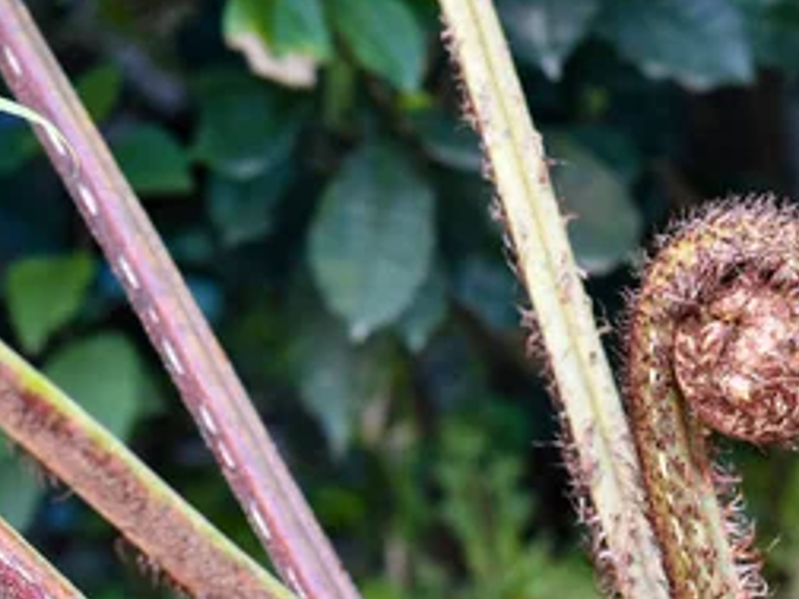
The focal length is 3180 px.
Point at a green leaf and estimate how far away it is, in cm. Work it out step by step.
Pixel: (372, 239)
Edges: (356, 340), (385, 147)
Size in the image = √((385 - 356)² + (340 - 147)²) = 195 px
Physical size ≈ 7.9 cm
Depth = focal length · physical size / size in the image = 3180 · 7.9 / 195 = 128.8 cm
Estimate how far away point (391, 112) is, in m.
1.323
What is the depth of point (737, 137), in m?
1.606
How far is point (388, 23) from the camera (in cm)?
122.7
